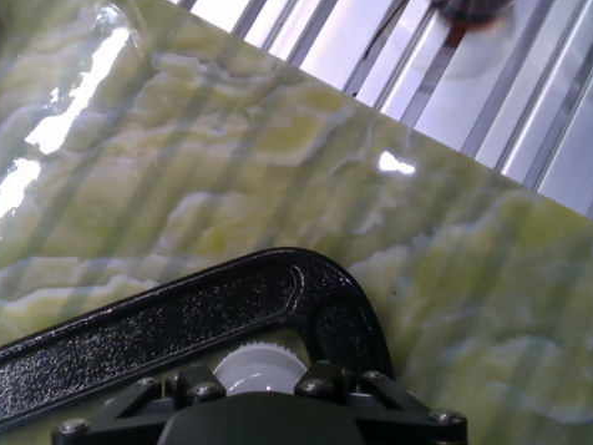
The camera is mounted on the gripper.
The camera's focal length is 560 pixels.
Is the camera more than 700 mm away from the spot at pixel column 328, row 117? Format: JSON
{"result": false}
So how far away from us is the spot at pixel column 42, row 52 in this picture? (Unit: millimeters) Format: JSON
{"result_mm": 348}
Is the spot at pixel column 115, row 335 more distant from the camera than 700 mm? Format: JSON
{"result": false}
